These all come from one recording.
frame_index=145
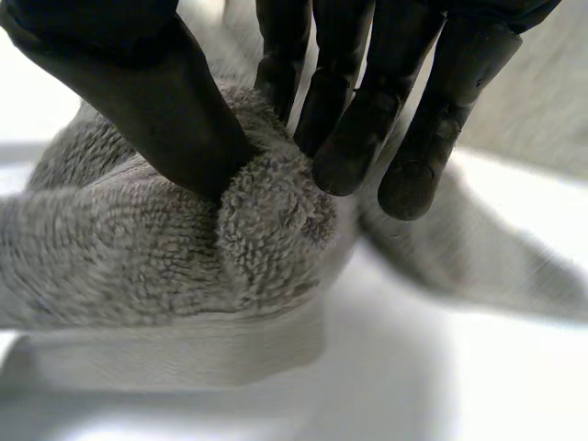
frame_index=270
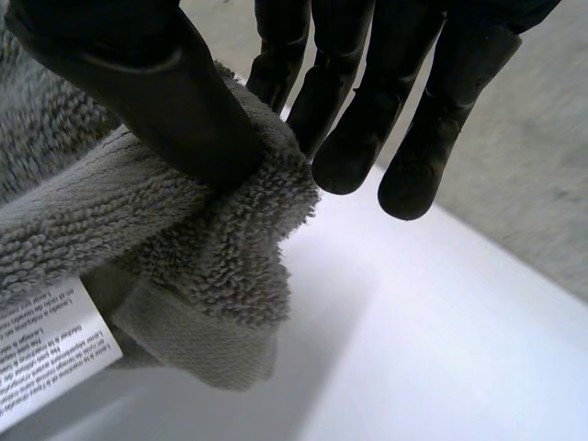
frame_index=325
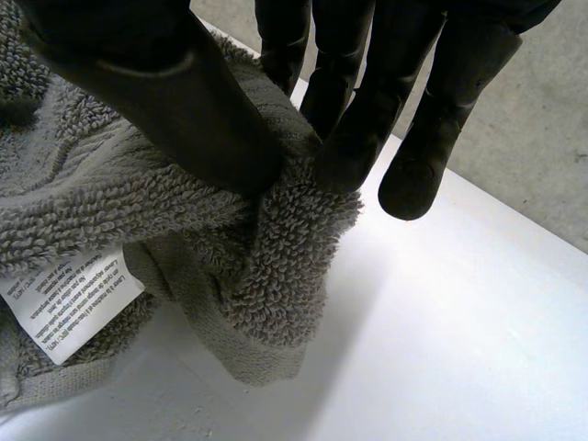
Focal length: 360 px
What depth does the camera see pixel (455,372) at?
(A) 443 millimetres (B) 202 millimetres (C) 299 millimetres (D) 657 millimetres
(C) 299 millimetres
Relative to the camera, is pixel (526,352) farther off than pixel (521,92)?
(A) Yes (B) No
(B) No
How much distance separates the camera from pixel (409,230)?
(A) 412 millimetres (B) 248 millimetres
(A) 412 millimetres
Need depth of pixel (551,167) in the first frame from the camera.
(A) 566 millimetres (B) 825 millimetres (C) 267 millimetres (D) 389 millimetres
(A) 566 millimetres
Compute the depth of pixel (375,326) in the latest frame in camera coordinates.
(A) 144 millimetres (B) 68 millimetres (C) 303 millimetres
(C) 303 millimetres
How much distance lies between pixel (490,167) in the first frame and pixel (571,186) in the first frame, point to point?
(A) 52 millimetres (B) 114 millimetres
(B) 114 millimetres
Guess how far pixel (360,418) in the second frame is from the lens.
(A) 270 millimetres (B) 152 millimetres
(A) 270 millimetres
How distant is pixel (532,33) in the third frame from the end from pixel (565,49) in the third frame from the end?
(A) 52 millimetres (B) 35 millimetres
(A) 52 millimetres
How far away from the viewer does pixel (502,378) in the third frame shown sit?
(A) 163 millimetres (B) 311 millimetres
(B) 311 millimetres
